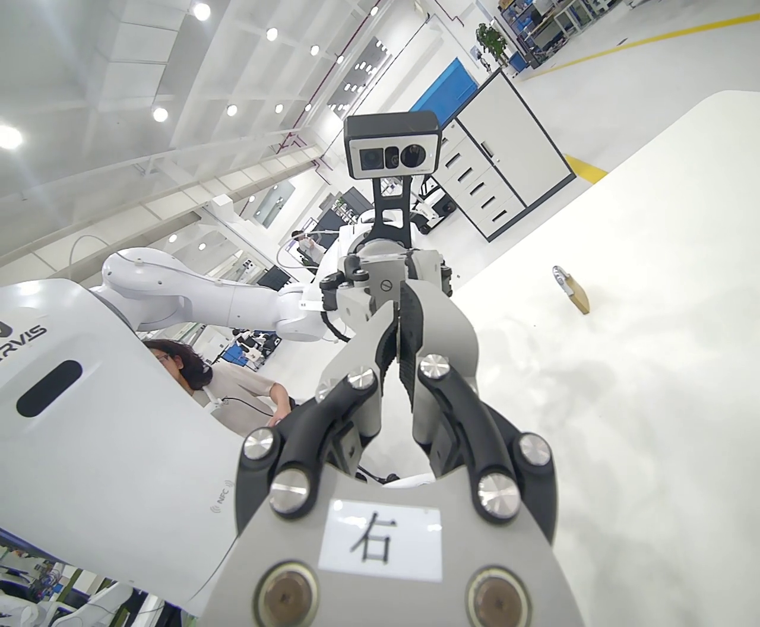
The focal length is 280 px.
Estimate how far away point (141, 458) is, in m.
0.300
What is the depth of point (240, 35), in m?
3.518
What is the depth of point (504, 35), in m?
4.927
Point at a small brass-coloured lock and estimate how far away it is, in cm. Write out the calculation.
Pixel: (573, 290)
Edges: (554, 266), (590, 311)
Apparent size = √((590 − 554)² + (311 − 266)²) = 58 px
Actual size ≈ 6.8 cm
Depth = focal length × actual size / apparent size = 280 × 6.8 / 58 = 32.8 cm
